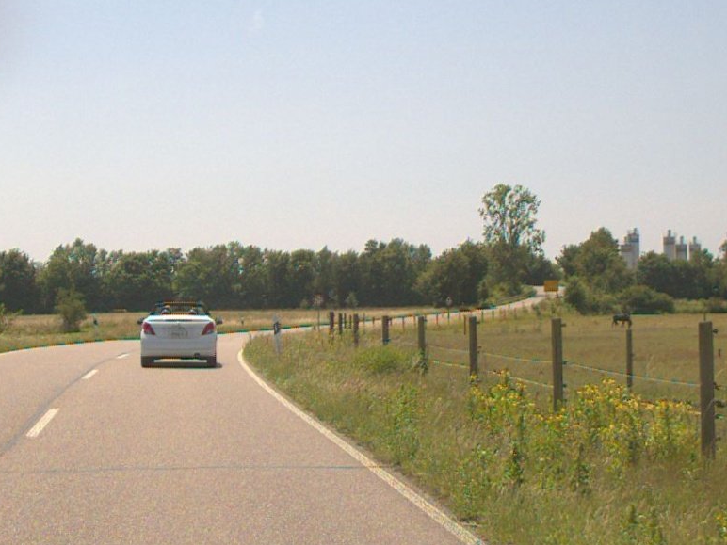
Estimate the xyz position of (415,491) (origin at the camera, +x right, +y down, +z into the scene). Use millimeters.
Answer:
(402, 1623, 11919)

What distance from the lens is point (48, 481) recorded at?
39.4ft

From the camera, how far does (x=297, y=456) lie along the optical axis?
14.3 metres

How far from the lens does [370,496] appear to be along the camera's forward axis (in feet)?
37.9

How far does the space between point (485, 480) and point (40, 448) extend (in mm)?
5461

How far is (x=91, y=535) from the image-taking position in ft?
30.5

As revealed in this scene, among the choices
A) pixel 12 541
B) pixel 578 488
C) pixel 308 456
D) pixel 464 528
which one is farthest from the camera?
pixel 308 456

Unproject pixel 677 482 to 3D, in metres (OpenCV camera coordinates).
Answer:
(2.32, 1.49, 11.62)

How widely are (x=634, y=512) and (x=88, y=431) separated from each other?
904cm

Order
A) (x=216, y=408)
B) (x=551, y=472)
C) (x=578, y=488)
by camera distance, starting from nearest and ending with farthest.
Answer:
1. (x=578, y=488)
2. (x=551, y=472)
3. (x=216, y=408)

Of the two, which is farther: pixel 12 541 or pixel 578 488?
pixel 578 488

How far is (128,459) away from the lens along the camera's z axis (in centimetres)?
1380

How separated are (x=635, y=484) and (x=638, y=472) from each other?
930 millimetres

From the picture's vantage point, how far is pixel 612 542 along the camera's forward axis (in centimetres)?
862

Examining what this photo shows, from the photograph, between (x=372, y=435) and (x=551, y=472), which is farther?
(x=372, y=435)

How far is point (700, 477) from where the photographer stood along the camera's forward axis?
462 inches

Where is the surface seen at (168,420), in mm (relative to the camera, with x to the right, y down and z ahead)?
(-2345, 1699, 18158)

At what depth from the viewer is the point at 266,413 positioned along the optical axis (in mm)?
19631

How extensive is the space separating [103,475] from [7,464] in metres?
1.21

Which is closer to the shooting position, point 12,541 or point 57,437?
point 12,541

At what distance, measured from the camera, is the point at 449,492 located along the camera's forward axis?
1161 centimetres

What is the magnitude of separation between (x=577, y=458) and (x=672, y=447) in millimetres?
1199

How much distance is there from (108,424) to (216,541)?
27.0ft
